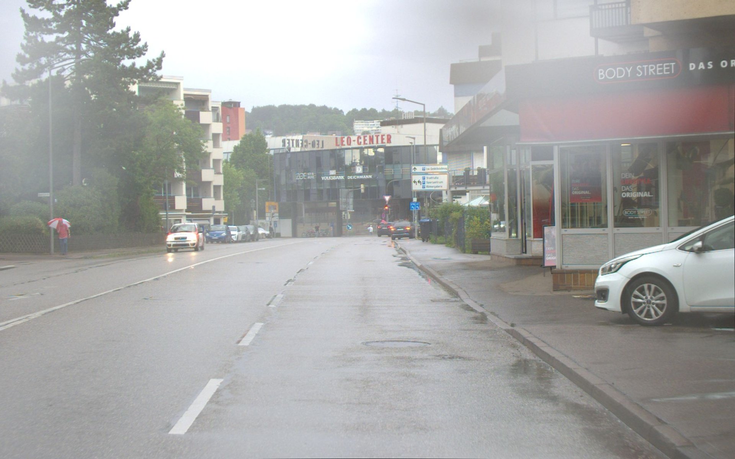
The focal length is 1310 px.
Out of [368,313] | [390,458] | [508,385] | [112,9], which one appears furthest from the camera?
[112,9]

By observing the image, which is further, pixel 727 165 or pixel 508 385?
pixel 727 165

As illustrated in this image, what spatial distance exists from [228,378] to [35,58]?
61.8 m

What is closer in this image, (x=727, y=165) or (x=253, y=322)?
(x=253, y=322)

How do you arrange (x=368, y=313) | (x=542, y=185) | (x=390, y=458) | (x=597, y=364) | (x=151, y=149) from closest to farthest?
1. (x=390, y=458)
2. (x=597, y=364)
3. (x=368, y=313)
4. (x=542, y=185)
5. (x=151, y=149)

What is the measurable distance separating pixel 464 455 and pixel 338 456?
31.3 inches

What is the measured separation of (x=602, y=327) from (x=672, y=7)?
6226 mm

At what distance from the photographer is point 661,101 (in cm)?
2058

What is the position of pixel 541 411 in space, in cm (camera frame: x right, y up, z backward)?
(134, -141, -994)

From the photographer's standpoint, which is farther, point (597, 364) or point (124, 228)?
point (124, 228)

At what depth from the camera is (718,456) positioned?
766cm

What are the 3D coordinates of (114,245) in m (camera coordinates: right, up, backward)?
(-13.02, -1.05, -68.09)

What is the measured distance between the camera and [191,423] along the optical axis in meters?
9.54

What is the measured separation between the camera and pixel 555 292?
23061 millimetres

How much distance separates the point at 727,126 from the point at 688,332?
577 centimetres

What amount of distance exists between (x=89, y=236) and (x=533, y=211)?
34.8 m

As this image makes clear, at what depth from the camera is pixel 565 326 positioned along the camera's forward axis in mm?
16733

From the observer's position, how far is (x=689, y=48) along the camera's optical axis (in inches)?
851

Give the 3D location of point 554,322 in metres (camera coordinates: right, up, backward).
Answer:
(2.53, -1.29, -17.51)

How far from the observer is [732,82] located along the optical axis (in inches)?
781

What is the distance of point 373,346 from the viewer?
1510 cm

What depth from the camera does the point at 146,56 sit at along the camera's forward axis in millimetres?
69315

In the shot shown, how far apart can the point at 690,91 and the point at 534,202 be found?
40.7 ft
